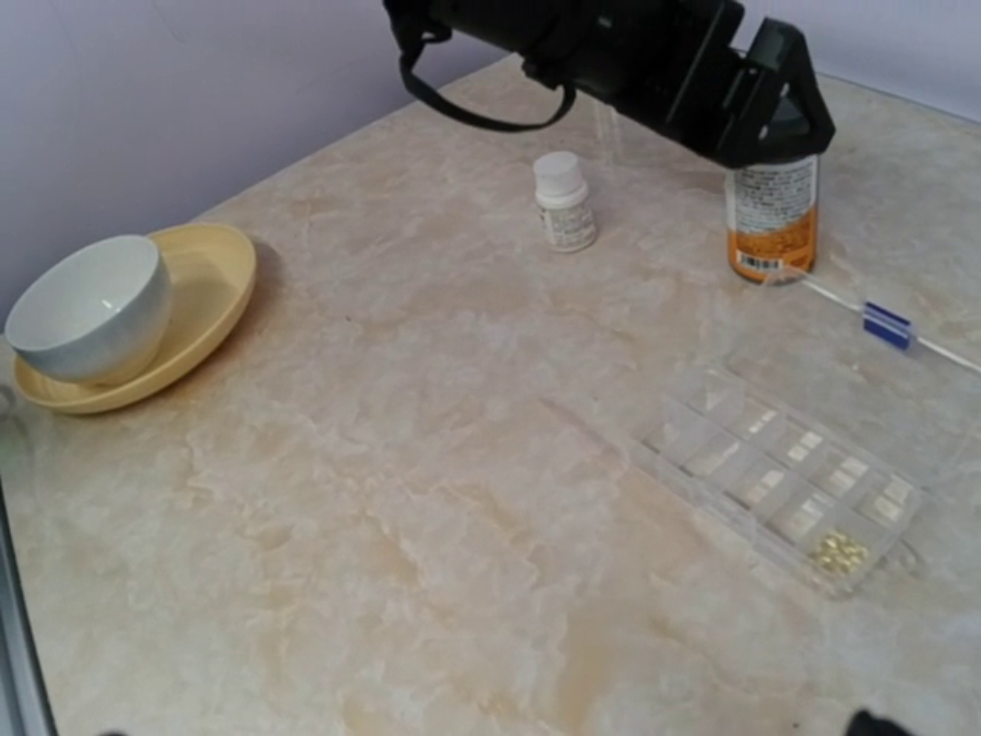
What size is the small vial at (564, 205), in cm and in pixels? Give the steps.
Real span ≈ 6.4 cm
Opposite edges: (552, 153), (576, 250)
Span in the image = √((576 − 552)² + (250 − 153)²) = 100 px
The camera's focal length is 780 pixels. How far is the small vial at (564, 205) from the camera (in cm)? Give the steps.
Distance from the camera = focal length × real span ÷ span in the image = 780 × 6.4 ÷ 100 = 49.9 cm
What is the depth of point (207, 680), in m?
0.333
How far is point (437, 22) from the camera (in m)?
0.301
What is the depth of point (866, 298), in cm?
41.3
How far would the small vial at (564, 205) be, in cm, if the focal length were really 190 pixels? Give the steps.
Distance from the camera = focal length × real span ÷ span in the image = 190 × 6.4 ÷ 100 = 12.2 cm
